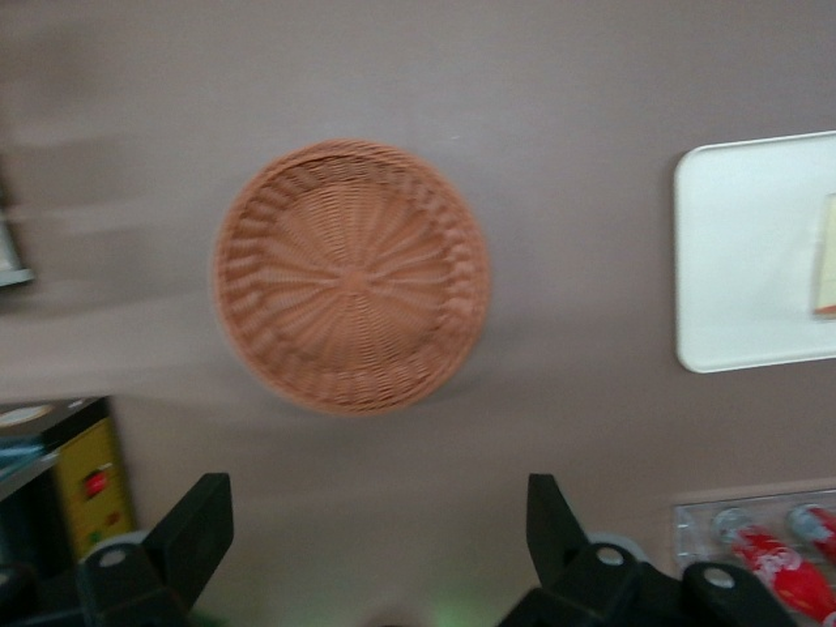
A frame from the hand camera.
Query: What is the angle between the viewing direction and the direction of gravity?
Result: around 11 degrees
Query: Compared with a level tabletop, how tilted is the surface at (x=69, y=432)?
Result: around 90 degrees
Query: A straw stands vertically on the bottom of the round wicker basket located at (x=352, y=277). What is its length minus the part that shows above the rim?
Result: around 1.8 in
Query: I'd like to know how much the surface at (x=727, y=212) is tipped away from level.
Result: around 0 degrees
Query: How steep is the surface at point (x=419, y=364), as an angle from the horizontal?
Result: around 47 degrees
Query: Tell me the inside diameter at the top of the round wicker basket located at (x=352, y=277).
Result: around 10.8 in
